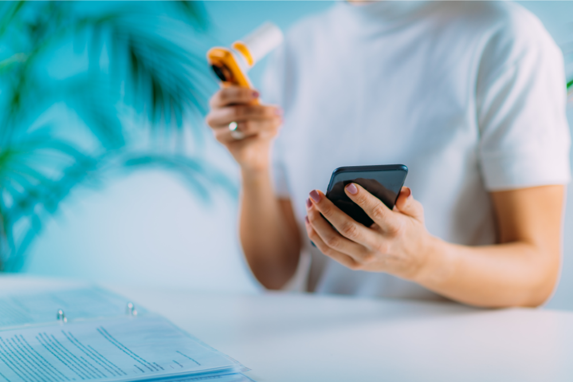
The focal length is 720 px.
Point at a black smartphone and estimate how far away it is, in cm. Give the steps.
Location: (371, 182)
Edge pixels: (326, 197), (407, 174)
Size in the image = √((407 − 326)² + (197 − 174)²) = 84 px
Actual size ≈ 7.8 cm
Depth = focal length × actual size / size in the image = 720 × 7.8 / 84 = 66.9 cm
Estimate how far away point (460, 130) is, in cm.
88.3
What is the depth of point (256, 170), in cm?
98.2
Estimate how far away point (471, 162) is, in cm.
89.2
